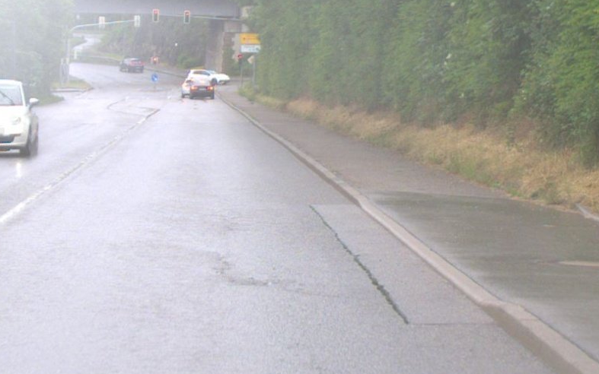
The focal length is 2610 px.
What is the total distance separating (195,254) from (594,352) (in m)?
8.47

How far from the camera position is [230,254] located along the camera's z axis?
21405mm

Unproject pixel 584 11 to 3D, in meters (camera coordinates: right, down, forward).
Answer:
(3.68, -2.25, 33.80)

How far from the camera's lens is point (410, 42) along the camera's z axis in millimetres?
65245

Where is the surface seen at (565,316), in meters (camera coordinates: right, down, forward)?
(1.53, 0.74, 15.13)

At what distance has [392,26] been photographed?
69335 mm

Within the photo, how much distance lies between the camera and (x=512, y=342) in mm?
14728

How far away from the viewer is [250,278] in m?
18.9

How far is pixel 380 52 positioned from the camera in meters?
77.3

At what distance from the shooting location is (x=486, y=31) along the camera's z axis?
46327 mm

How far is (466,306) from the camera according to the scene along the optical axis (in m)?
16.8

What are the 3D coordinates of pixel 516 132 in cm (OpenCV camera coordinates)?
(350, -88, 4232)

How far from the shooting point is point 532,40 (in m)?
41.3
